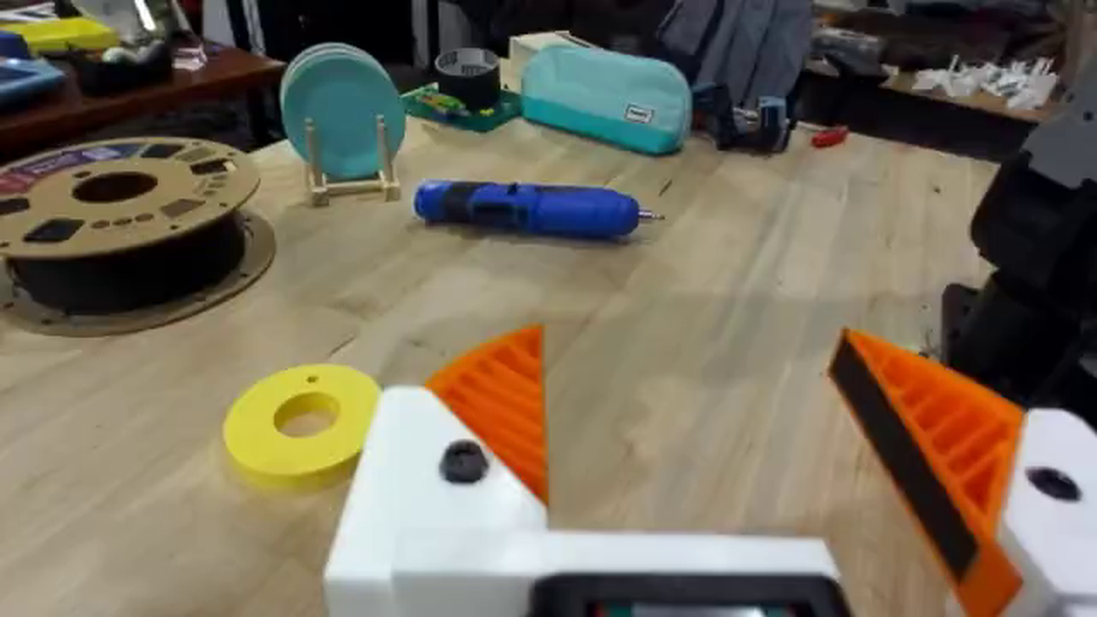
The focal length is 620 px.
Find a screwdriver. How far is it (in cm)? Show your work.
Pixel: (528, 208)
Edge pixels: (413, 201), (642, 216)
Apparent size = sqrt((642 - 413)**2 + (216 - 201)**2) = 229 px
Physical size ~ 20.8 cm
Distance from the camera = focal length * physical size / apparent size = 620 * 20.8 / 229 = 56.3 cm
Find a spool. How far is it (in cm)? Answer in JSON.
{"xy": [117, 216], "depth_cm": 43.0}
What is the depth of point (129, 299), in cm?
44.3
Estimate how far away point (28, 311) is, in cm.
44.0
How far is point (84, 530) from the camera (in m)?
0.310
